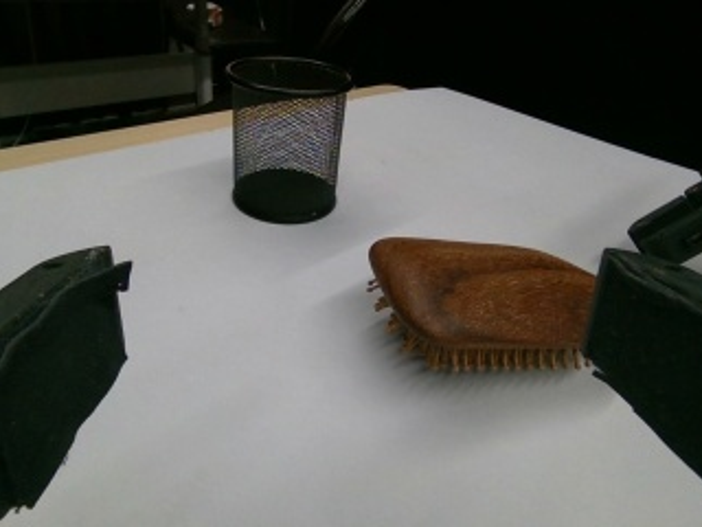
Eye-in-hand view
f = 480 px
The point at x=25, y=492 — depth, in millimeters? About 63 millimeters.
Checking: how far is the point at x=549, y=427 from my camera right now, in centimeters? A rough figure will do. About 24 centimeters.
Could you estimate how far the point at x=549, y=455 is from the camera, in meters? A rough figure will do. About 0.22 meters.
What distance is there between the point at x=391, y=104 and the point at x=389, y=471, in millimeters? About 515 millimeters.
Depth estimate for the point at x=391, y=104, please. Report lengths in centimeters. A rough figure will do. About 62 centimeters.
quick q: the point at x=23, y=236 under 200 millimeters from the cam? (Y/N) N.
